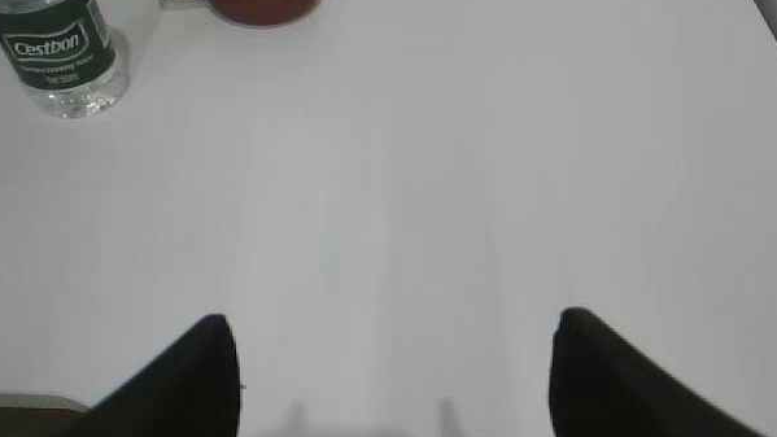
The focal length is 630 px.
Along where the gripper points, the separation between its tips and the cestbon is 0.249 m.
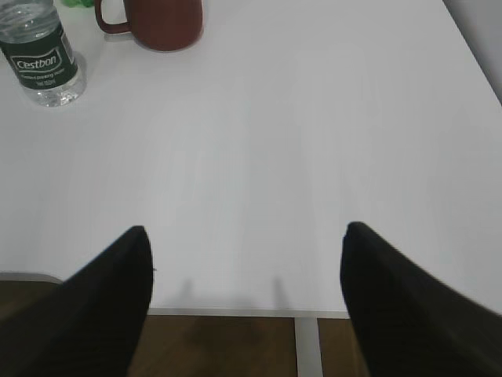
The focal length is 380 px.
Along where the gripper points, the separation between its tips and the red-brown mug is 0.339 m.
